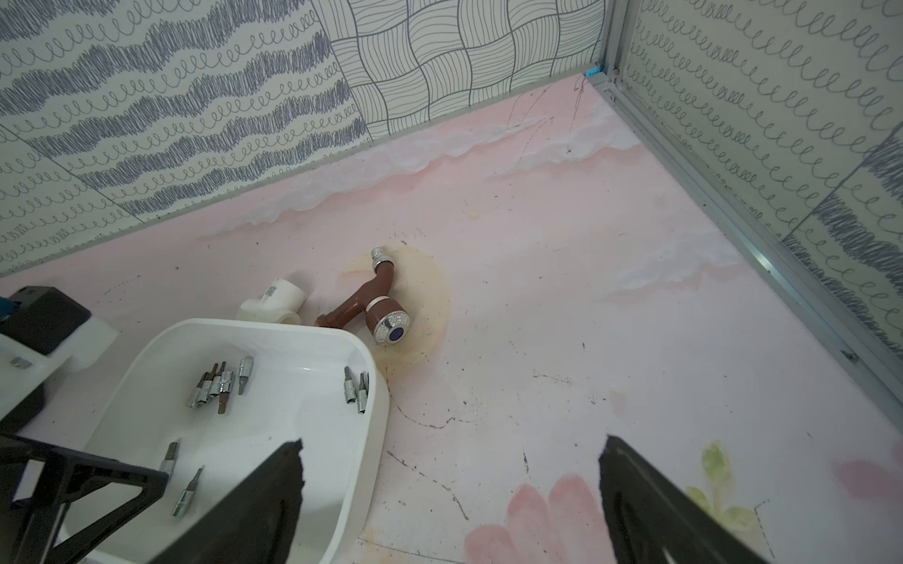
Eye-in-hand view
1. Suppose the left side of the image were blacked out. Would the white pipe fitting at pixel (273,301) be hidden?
yes
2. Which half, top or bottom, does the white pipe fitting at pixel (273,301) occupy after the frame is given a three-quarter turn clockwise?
bottom
